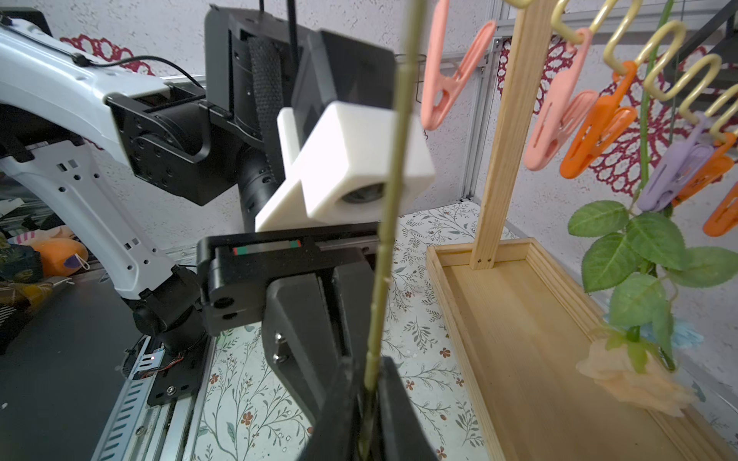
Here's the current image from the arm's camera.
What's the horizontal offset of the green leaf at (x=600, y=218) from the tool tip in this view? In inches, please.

right by 9.0 in

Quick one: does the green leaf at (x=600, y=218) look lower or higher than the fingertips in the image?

higher

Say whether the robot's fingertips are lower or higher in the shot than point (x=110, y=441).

higher

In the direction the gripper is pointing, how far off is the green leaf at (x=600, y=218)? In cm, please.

16.9 cm

